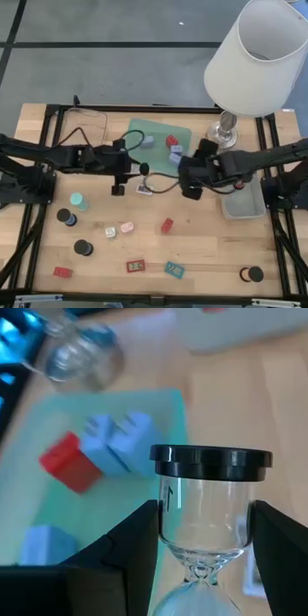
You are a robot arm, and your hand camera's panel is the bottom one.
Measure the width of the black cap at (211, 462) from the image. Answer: 0.011m
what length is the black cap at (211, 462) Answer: 0.041m
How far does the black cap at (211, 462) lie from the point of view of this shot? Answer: 0.086m
